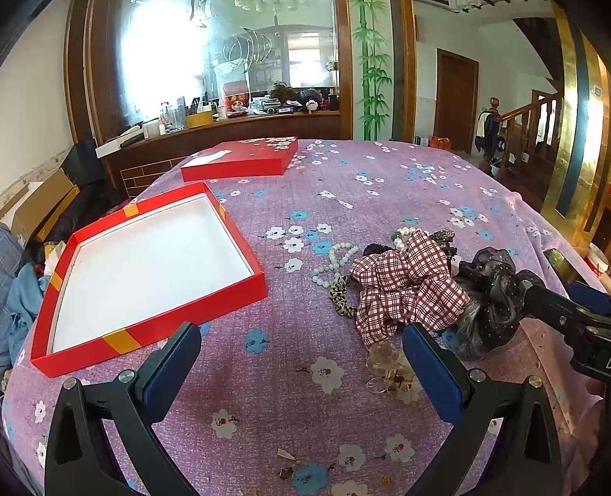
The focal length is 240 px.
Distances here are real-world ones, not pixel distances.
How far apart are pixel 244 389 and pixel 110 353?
12.5cm

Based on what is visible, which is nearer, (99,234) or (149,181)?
(99,234)

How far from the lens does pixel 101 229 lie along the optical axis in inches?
11.40

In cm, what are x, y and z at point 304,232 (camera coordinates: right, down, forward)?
(-0.1, -1.9, 28.7)

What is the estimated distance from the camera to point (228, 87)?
84.5cm

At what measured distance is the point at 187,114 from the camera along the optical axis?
788 millimetres

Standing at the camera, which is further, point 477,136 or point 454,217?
point 477,136

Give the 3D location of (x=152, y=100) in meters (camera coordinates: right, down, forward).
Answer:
(-0.794, -0.785, 0.876)

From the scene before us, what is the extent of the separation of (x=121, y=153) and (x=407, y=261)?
1.295 meters

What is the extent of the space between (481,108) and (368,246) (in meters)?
5.179

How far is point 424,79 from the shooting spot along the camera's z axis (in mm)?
3057

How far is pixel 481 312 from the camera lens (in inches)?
4.93

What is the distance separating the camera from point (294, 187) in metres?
0.401

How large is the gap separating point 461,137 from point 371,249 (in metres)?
4.846

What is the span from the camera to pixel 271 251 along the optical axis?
260 millimetres

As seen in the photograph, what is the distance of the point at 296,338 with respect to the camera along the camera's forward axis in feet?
0.559

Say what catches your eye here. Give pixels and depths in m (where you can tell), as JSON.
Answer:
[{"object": "red plaid scrunchie", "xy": [401, 287], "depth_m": 0.160}, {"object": "open red box", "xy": [150, 267], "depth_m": 0.229}, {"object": "pale green bead bracelet", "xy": [334, 263]}, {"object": "purple flowered counter", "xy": [289, 198], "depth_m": 0.368}]

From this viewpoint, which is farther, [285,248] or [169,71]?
[169,71]
